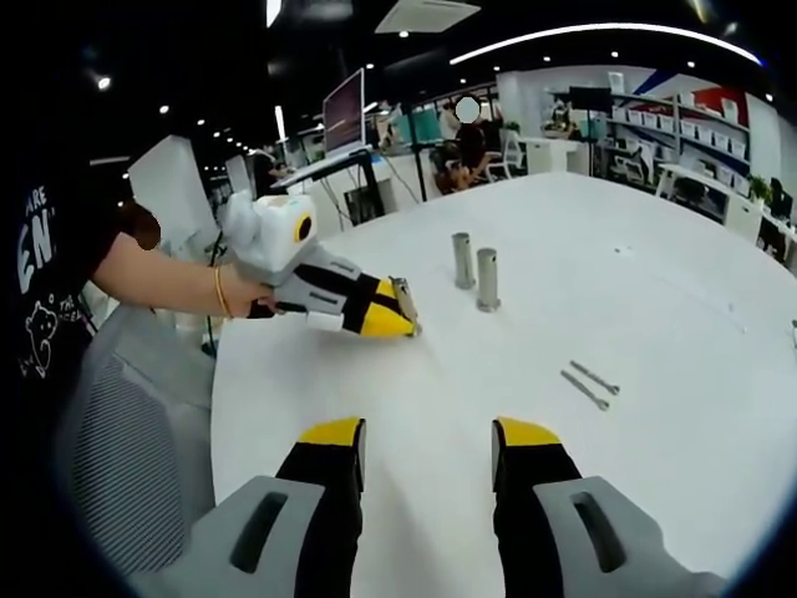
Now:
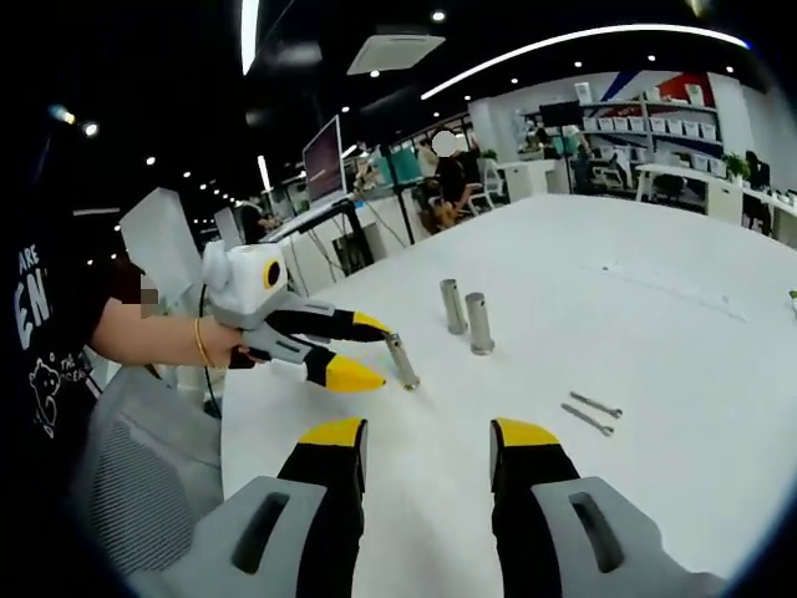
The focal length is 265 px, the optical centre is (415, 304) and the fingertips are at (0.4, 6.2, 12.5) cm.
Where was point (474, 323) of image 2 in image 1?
[482, 279]
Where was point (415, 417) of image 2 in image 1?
[415, 367]
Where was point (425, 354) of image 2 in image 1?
[430, 303]
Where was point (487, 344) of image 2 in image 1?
[493, 301]
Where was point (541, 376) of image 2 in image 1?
[543, 341]
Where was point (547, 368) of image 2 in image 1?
[550, 334]
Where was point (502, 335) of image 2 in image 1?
[507, 296]
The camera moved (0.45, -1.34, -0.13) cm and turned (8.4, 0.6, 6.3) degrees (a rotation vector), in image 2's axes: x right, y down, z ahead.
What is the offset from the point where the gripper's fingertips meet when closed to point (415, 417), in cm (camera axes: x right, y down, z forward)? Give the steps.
In image 1: (415, 367)
Lens distortion: small
Corrected for the turn = (415, 367) rotated by (-8.4, -0.6, -6.3) degrees = (422, 410)
Disparity in x = 422 - 415 = 7 px, too small to triangulate
Depth by eye ≈ 22.1 cm
Right of the camera ≈ 0.0 cm
Down from the camera ≈ 10.1 cm
Offset = (right, down, depth) - fingertips = (0.0, 10.1, 22.1) - (0.4, 6.2, 12.5) = (-0.4, 3.9, 9.6) cm
Between the fingers? no
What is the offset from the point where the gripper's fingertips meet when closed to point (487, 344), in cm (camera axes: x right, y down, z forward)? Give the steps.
In image 1: (493, 301)
Lens distortion: too large to triangulate
Depth by eye ≈ 26.5 cm
Right of the camera ≈ 7.5 cm
Down from the camera ≈ 4.2 cm
Offset = (right, down, depth) - fingertips = (7.5, 4.2, 26.5) - (0.4, 6.2, 12.5) = (7.1, -2.0, 14.0) cm
Between the fingers? no
